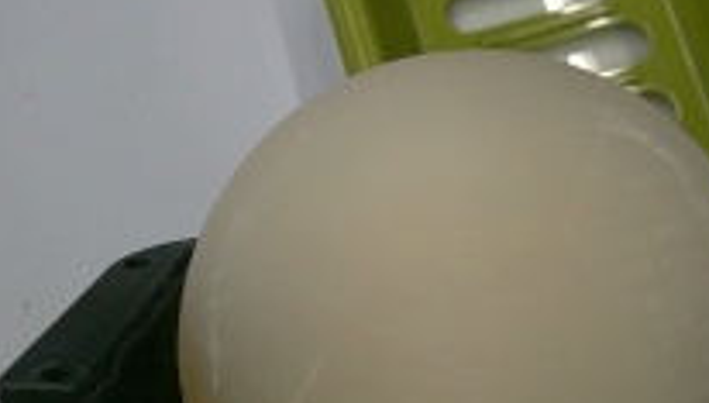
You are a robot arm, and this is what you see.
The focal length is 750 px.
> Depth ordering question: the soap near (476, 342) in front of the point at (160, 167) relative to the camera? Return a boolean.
True
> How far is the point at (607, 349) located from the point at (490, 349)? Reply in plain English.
About 11 mm.
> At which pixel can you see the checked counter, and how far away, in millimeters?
The camera can't see the checked counter from here.
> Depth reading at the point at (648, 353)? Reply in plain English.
Somewhere near 71 mm.
